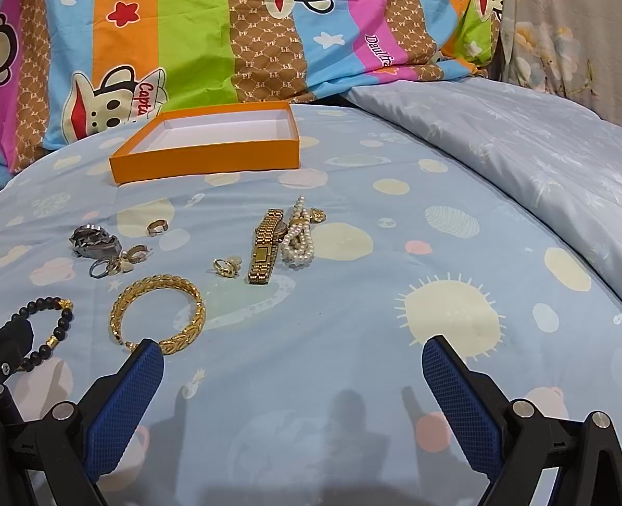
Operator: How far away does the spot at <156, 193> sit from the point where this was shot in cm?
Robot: 28.5 cm
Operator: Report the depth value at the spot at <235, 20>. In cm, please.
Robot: 51.1 cm
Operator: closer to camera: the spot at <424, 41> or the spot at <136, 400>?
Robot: the spot at <136, 400>
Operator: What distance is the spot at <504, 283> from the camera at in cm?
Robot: 19.5 cm
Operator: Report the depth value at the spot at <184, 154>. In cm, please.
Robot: 29.8 cm
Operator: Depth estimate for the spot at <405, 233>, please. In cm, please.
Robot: 23.6 cm
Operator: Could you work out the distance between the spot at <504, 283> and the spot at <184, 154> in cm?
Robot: 30.5 cm
